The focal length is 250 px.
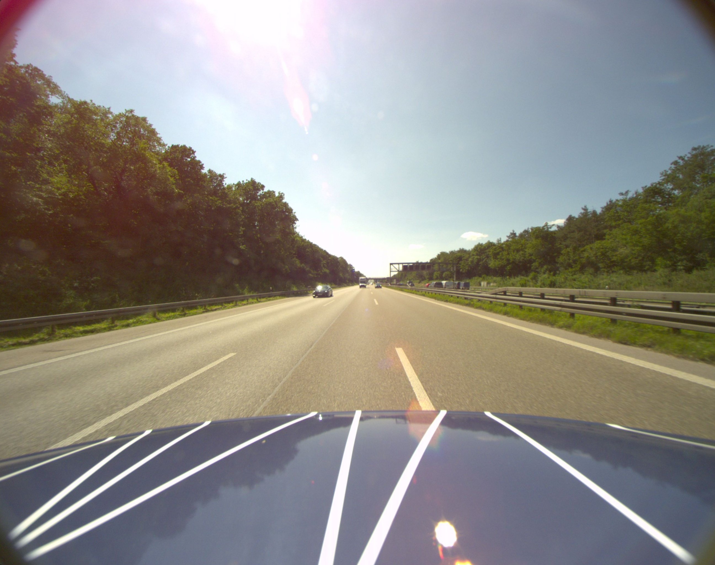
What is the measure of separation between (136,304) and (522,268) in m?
63.4

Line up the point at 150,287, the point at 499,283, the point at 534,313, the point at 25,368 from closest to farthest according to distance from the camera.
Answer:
the point at 25,368, the point at 534,313, the point at 150,287, the point at 499,283

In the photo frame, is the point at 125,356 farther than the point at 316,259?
No

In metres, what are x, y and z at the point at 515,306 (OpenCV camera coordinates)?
(6.47, 0.86, 10.35)

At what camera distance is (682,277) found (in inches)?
934

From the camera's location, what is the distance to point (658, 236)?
29.0 metres

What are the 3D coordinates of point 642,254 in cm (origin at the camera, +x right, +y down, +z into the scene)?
(3559, -384, 3150)

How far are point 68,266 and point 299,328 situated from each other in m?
15.5

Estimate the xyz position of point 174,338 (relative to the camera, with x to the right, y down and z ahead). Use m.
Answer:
(-6.10, 1.77, 8.32)

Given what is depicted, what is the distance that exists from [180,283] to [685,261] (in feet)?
158

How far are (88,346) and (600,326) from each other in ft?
48.1

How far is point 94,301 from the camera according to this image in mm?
13309

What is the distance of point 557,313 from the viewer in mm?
8016

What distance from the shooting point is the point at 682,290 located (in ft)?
75.7

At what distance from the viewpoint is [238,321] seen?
38.9 ft

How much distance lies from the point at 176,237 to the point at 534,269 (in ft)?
190

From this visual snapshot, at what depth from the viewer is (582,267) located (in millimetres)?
39950

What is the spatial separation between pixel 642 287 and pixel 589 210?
31.4 metres

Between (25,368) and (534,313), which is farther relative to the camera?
(534,313)

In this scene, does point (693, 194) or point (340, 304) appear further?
point (693, 194)

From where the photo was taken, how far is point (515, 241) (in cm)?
5791

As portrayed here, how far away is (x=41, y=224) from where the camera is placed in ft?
48.5

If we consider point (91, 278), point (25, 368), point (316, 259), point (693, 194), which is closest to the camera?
point (25, 368)
